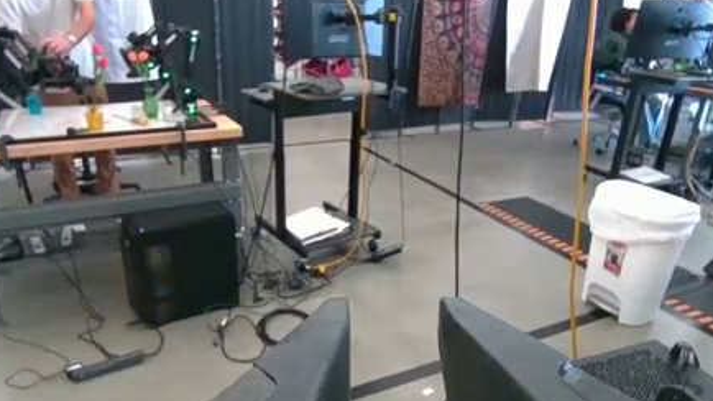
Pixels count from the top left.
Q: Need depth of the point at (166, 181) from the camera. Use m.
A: 2.634 metres
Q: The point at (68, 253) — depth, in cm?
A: 251.4 centimetres
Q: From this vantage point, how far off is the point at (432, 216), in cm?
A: 369.8 centimetres
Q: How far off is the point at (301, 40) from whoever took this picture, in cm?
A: 255.3 centimetres
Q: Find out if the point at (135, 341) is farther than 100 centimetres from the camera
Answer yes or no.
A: Yes
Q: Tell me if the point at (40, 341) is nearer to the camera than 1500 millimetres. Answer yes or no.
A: No
